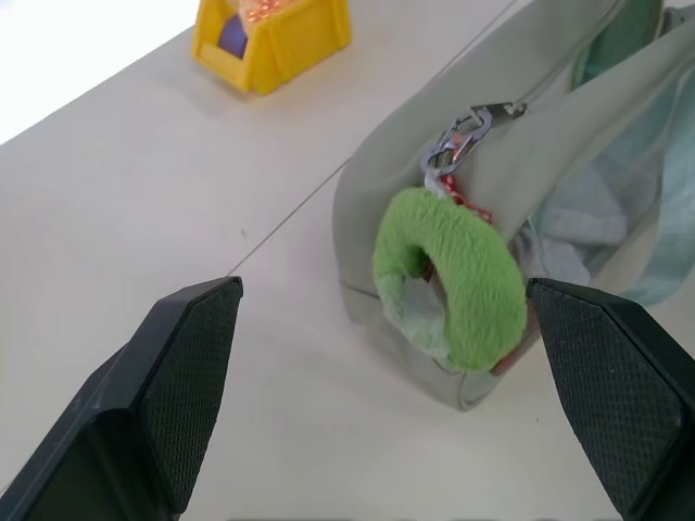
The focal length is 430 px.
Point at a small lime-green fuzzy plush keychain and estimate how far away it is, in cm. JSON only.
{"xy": [469, 328], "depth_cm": 13.8}
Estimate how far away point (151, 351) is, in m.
0.065
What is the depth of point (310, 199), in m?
0.372
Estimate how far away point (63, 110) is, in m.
0.545
